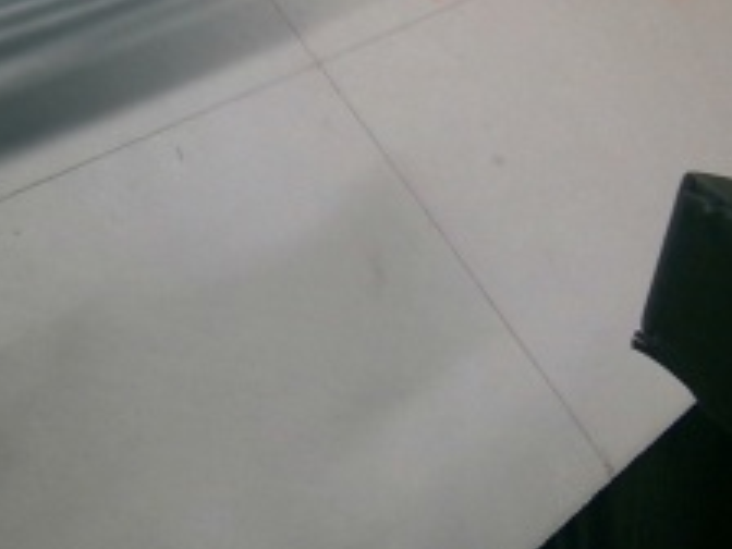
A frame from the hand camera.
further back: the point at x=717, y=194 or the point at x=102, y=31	point at x=102, y=31
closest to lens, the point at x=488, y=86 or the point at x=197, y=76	point at x=197, y=76
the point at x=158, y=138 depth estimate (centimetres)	14
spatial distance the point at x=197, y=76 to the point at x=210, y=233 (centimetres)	4
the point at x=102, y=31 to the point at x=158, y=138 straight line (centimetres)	3
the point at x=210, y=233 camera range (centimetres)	14
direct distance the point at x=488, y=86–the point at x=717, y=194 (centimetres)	11
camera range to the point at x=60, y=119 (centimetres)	14
